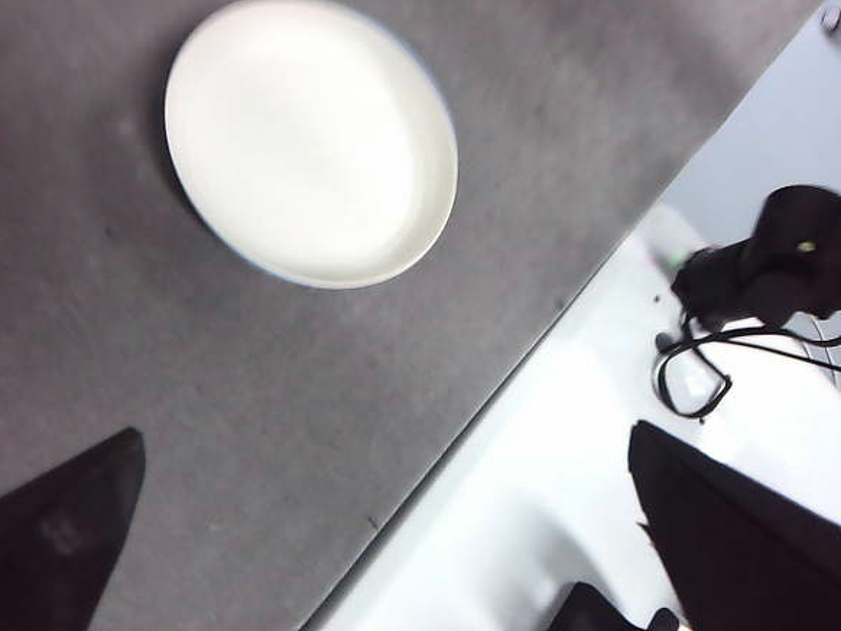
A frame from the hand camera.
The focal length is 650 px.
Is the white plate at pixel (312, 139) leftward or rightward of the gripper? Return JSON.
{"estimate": "left"}

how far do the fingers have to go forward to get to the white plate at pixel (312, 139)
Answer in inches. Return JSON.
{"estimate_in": 14.3}

